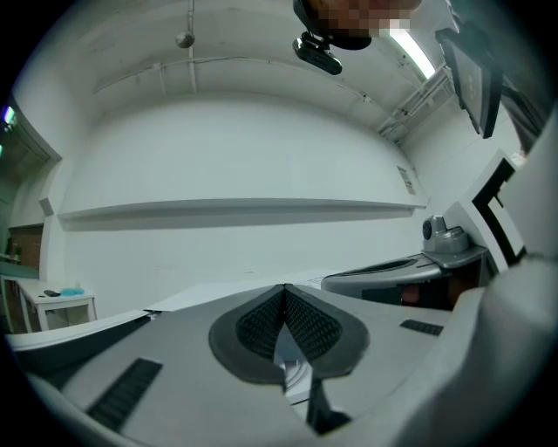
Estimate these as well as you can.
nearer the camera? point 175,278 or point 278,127 point 175,278
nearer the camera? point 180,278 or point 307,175 point 180,278
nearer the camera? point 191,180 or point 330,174 point 191,180
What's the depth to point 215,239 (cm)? 85.3 centimeters
